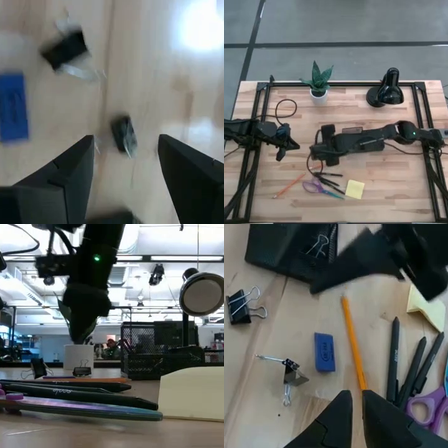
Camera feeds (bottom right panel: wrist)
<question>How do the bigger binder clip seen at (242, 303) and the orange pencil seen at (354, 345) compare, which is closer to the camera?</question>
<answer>the bigger binder clip</answer>
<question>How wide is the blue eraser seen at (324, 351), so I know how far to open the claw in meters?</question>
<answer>approx. 0.022 meters</answer>
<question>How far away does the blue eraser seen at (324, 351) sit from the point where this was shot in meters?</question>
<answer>approx. 0.260 meters</answer>
